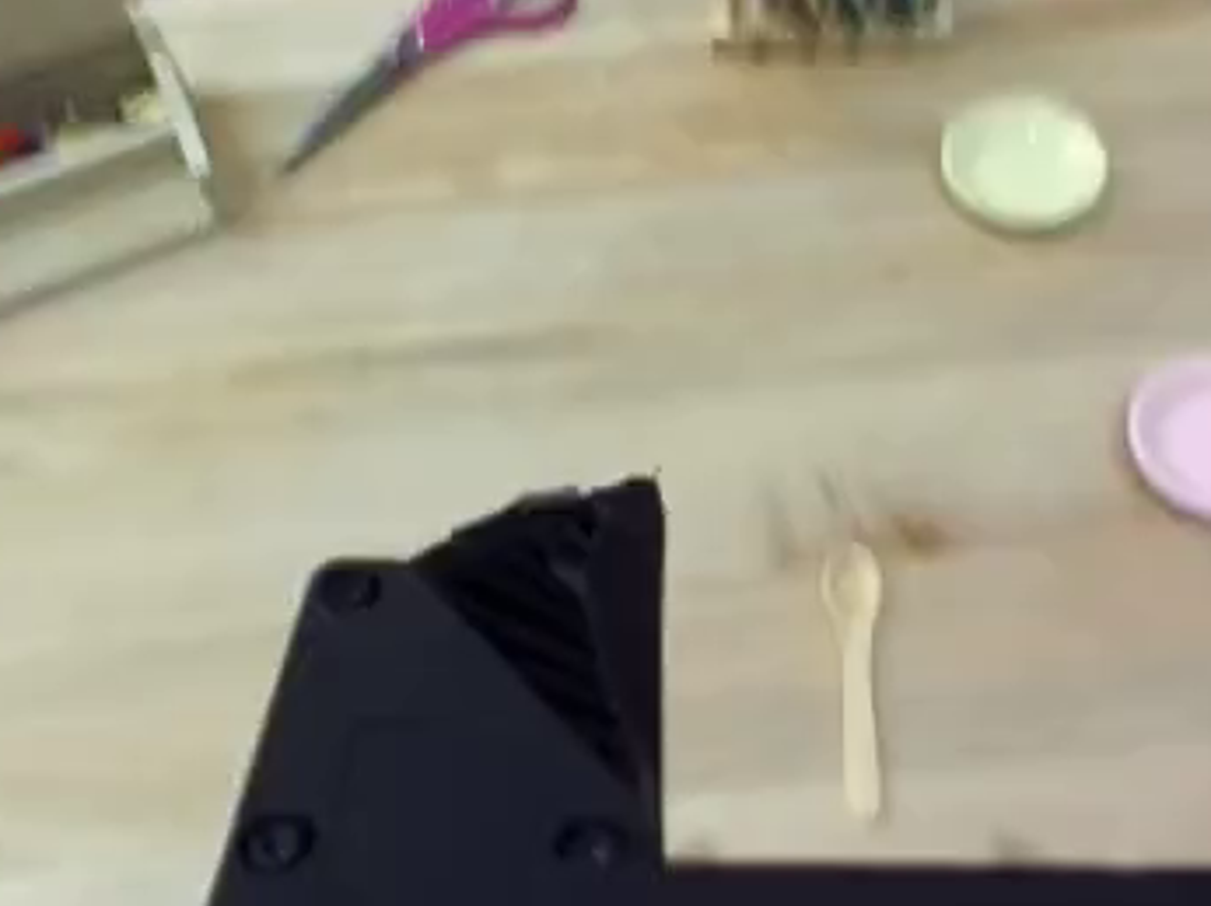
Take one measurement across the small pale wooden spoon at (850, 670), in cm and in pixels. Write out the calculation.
Actual size ≈ 10.9 cm
Edge pixels: (850, 543), (850, 809)
Size in the image = 809 - 543 = 266 px
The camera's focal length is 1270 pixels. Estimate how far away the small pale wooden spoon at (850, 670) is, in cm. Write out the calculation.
Depth = focal length × actual size / size in the image = 1270 × 10.9 / 266 = 52.0 cm
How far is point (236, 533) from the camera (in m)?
0.558
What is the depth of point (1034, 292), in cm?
59.7
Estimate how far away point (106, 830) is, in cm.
49.6
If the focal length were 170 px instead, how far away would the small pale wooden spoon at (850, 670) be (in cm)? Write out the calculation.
Depth = focal length × actual size / size in the image = 170 × 10.9 / 266 = 7.0 cm
